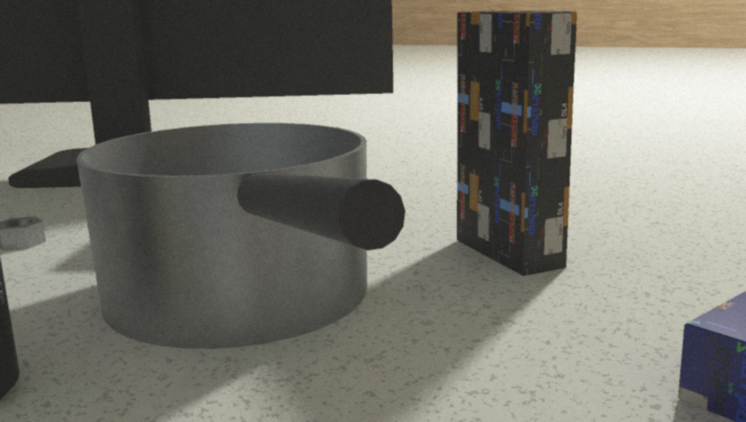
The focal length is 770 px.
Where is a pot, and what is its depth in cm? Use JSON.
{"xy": [211, 241], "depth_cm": 39.5}
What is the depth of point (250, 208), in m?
0.37
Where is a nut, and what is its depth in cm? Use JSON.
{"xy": [21, 233], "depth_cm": 58.7}
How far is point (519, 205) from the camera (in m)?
0.50
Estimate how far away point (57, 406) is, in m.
0.36
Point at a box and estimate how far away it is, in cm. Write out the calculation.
Pixel: (515, 135)
Endpoints: (514, 271), (517, 10)
Size in the image = √((517 − 514)² + (271 − 10)²) = 261 px
True size ≈ 16.7 cm
Depth = focal length × true size / size in the image = 770 × 16.7 / 261 = 49.3 cm
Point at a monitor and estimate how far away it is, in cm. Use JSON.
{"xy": [182, 58], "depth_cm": 83.1}
